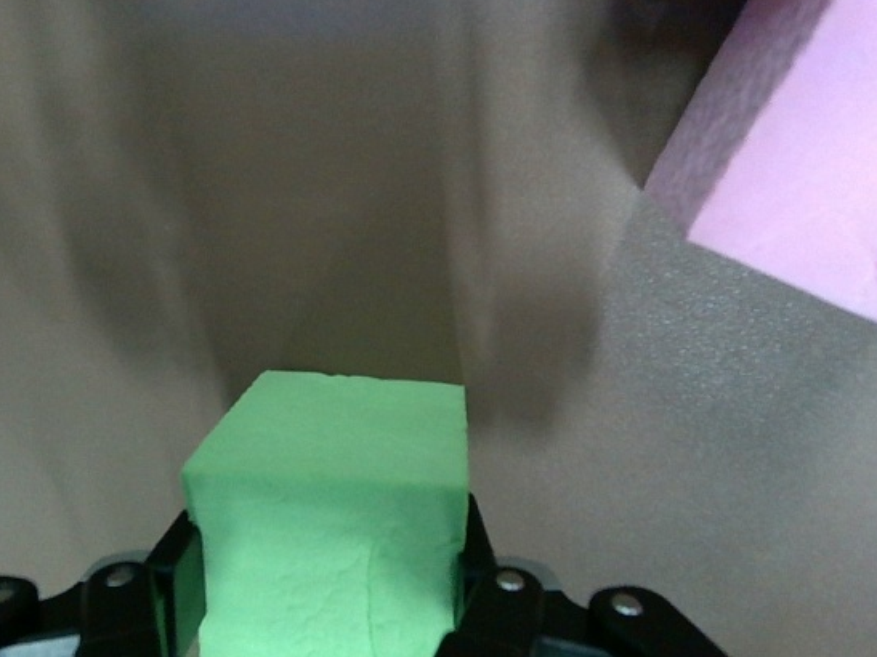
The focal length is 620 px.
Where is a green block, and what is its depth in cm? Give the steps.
Pixel: (327, 487)
Edges: (201, 528), (464, 528)
Size in the image = 464 - 201 = 263 px
True size ≈ 5.5 cm
Depth = focal length * true size / size in the image = 620 * 5.5 / 263 = 13.0 cm
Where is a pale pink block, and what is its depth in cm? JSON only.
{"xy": [770, 164], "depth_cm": 8.6}
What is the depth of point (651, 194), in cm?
13.4
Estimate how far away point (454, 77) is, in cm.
15.0
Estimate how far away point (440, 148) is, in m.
0.156
